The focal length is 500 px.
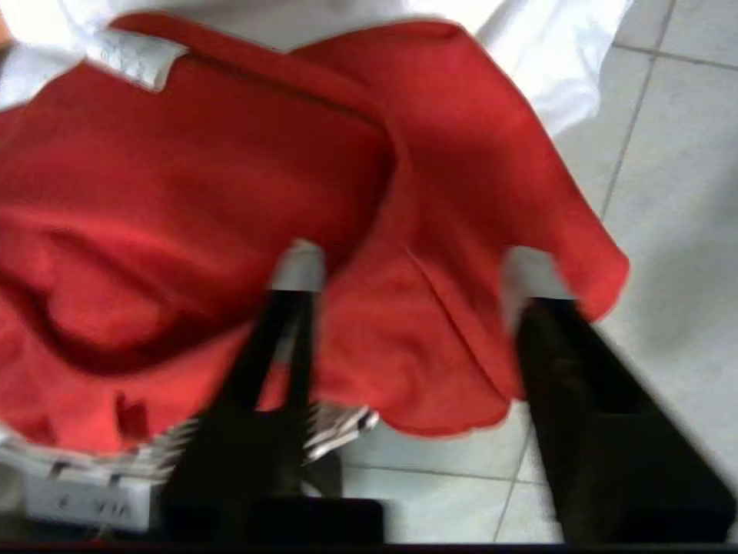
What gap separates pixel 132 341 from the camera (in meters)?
0.138

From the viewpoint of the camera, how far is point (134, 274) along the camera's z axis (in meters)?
0.130

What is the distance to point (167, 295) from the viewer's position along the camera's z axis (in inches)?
5.14

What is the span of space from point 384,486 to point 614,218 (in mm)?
472

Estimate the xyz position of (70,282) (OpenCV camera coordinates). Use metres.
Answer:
(-0.079, 0.001, 0.131)

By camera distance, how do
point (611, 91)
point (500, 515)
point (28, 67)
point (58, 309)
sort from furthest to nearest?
point (500, 515), point (611, 91), point (28, 67), point (58, 309)

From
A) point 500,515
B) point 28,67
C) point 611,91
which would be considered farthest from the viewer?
point 500,515

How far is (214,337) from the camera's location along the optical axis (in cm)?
13.7

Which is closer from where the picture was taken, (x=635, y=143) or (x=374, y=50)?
(x=374, y=50)

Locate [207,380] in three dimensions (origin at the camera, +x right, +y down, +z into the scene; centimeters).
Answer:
(-4.7, 3.0, 14.5)

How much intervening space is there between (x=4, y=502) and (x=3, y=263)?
0.365 m

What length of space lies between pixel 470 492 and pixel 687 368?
347mm

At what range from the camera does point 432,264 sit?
0.157 metres

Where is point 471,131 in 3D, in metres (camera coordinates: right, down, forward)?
(0.032, -0.045, 0.155)

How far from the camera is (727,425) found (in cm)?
70.4

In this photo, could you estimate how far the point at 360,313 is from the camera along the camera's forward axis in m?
0.166

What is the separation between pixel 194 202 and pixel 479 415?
13.5 cm

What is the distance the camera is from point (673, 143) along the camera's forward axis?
1.779 ft

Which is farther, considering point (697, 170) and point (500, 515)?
point (500, 515)

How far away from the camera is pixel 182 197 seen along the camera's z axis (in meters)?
0.134

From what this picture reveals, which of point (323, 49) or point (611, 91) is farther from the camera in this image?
point (611, 91)

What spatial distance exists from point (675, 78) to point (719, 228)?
0.189 metres

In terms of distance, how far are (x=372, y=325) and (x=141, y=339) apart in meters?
0.072
